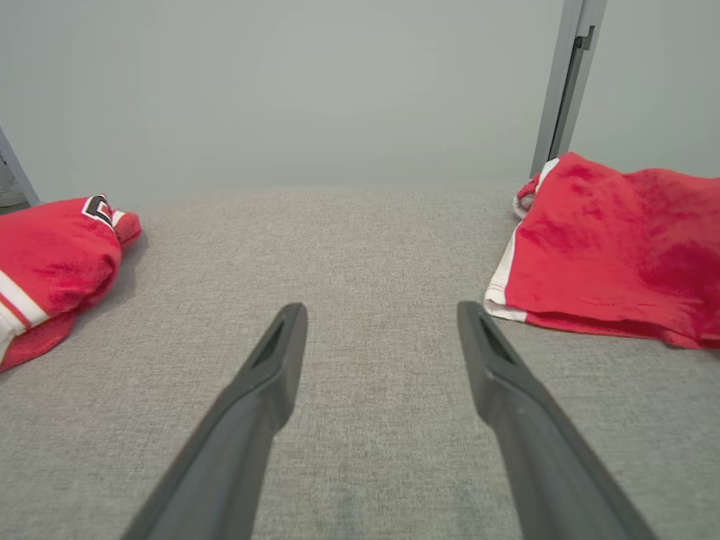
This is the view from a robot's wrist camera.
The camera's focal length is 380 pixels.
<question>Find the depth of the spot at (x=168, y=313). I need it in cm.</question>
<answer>25.5cm.</answer>
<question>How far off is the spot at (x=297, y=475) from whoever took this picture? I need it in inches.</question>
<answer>6.4in.</answer>
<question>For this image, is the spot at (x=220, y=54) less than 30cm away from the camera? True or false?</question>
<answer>False.</answer>
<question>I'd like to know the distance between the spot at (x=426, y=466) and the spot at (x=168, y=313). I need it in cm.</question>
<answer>19.0cm.</answer>
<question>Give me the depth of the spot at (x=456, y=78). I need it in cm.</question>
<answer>62.5cm.</answer>
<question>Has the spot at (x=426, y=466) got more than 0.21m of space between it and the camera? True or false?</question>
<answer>False.</answer>
